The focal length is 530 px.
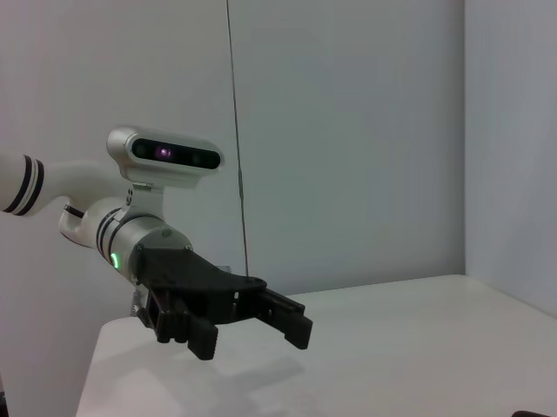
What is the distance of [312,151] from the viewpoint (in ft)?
2.82

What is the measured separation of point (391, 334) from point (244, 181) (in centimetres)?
33.4

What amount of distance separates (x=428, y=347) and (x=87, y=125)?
58.0 cm

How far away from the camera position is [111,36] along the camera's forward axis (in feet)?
2.56

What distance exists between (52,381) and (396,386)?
58.9 centimetres

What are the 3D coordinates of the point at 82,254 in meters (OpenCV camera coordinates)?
(-0.319, 0.071, 0.839)

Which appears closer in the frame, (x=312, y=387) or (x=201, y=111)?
(x=312, y=387)

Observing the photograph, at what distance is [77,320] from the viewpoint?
2.805 ft

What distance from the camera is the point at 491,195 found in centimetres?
82.7

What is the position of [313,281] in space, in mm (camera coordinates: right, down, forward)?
(51, 124, 905)

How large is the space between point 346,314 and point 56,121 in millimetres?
518

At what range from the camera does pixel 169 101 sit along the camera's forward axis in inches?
31.95

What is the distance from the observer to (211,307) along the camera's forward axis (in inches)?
15.52

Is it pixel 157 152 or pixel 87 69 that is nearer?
pixel 157 152

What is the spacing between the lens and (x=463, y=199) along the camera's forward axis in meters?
0.92

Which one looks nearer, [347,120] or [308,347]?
[308,347]

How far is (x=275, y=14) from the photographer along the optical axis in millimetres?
808

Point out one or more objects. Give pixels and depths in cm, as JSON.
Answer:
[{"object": "table", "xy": [392, 330], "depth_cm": 70.3}]
